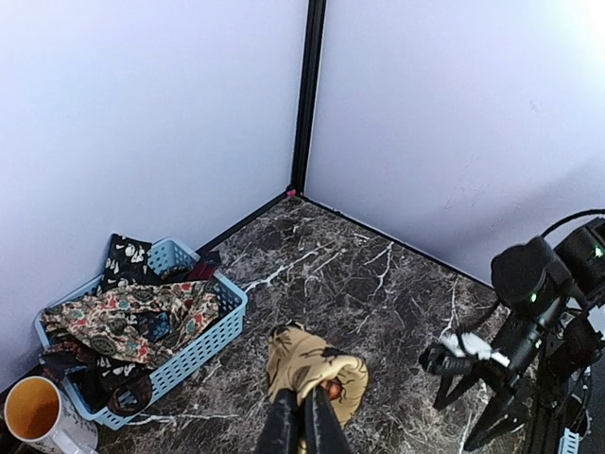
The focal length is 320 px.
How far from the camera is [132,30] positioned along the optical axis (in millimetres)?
354

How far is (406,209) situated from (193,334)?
573 mm

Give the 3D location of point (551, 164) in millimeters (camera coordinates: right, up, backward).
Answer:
(514, 128, -499)

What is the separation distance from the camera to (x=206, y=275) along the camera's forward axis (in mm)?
496

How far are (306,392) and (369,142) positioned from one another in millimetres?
725

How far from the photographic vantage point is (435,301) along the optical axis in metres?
0.600

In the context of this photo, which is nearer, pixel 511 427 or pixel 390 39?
pixel 511 427

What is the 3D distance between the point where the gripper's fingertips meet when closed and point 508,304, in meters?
0.252

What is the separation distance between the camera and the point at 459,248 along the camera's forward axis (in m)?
0.715

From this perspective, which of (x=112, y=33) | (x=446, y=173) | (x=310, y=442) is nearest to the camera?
(x=310, y=442)

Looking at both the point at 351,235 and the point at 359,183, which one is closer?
the point at 351,235

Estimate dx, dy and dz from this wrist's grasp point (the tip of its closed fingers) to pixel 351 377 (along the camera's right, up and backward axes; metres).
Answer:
(0.017, 0.001, -0.012)

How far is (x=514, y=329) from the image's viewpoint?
28.2 cm

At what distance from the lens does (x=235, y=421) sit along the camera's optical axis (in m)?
0.395

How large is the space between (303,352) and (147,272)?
1.546 ft

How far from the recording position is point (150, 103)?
17.29 inches

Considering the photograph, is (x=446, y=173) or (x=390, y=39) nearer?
(x=390, y=39)

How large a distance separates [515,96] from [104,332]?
2.609 feet

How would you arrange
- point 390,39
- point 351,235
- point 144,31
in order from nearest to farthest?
point 144,31 → point 390,39 → point 351,235

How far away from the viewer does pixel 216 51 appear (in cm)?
49.6

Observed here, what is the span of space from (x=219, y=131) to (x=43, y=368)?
19.57 inches

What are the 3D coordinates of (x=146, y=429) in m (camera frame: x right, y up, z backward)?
(-0.207, -0.282, -0.362)

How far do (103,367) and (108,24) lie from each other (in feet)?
1.471

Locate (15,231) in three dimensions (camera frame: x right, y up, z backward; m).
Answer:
(-0.373, -0.004, -0.322)

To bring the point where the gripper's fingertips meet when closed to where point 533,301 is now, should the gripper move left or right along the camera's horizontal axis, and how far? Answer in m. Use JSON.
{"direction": "right", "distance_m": 0.217}

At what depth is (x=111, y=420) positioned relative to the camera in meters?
0.328

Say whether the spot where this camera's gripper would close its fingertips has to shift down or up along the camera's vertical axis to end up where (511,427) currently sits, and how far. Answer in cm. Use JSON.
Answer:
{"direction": "down", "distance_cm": 15.9}
